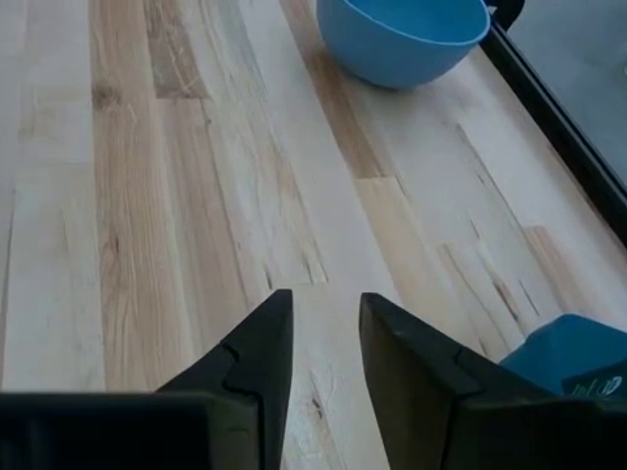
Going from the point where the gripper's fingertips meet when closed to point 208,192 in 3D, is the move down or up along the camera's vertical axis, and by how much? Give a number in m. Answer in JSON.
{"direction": "up", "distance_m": 0.047}

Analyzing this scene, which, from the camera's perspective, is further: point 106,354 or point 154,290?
point 154,290

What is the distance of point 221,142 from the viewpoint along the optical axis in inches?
11.99

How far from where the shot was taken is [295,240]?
0.278 meters

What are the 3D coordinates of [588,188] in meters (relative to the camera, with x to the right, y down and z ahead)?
(0.247, -0.042, 0.396)

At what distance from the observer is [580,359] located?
0.758ft

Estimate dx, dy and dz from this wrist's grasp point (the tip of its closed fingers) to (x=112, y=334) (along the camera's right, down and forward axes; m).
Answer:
(-0.108, 0.032, 0.104)

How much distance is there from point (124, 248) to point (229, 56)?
0.203 m

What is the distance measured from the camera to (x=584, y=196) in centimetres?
39.3

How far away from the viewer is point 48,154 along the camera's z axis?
0.845ft

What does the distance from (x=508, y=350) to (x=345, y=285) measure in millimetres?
114

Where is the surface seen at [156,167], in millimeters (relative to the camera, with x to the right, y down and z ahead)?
(-104, -45, 276)

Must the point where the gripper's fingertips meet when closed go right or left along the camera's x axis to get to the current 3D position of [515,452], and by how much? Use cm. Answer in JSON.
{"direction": "right", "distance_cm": 1.8}

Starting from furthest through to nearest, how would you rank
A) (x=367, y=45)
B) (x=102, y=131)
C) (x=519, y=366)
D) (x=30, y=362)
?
1. (x=367, y=45)
2. (x=102, y=131)
3. (x=519, y=366)
4. (x=30, y=362)

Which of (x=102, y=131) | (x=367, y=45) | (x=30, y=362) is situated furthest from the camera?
(x=367, y=45)

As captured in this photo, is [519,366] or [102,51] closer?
[519,366]

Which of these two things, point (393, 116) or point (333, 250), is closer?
point (333, 250)

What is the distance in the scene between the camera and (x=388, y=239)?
30.1 cm

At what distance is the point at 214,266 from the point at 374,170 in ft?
0.496

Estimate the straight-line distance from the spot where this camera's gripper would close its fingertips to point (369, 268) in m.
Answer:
0.177

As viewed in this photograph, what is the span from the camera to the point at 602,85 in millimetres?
2611

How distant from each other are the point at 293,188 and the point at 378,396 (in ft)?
0.730

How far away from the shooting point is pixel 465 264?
0.309 meters

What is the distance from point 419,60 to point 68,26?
0.277m

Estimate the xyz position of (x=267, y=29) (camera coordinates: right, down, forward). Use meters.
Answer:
(-0.044, -0.192, 0.395)

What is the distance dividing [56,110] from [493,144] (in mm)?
358

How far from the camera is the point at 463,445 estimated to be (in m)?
0.057
